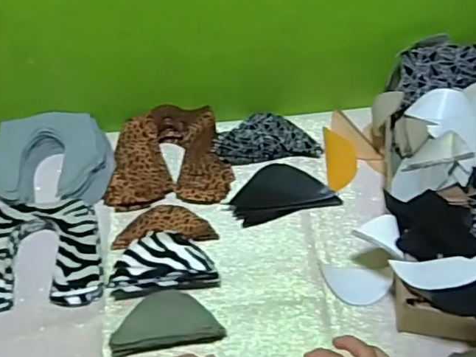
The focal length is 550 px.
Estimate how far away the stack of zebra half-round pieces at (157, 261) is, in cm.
66.5
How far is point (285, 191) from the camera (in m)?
0.76
